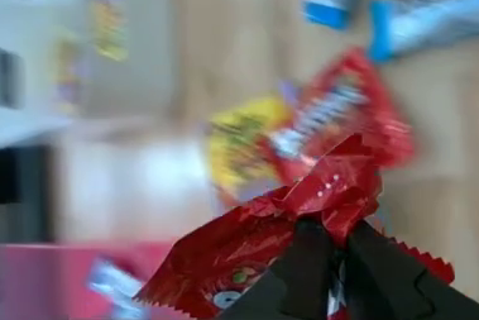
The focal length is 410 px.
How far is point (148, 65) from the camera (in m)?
0.30
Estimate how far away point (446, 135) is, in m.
0.20
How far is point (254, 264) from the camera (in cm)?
10.9
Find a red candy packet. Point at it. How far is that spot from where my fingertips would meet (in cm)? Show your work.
Where the fingertips would meet: pixel (334, 236), depth ≈ 11.0 cm
Red candy packet: pixel (345, 108), depth ≈ 21.9 cm
Forward = object depth − fingertip depth = 21.9 − 11.0 = 10.9 cm
Right of the fingertips ≈ 1.6 cm
Down from the fingertips ≈ -4.9 cm
Straight-line distance = √(forward² + right² + down²) = √(10.9² + 1.6² + (-4.9)²) = 12.1 cm
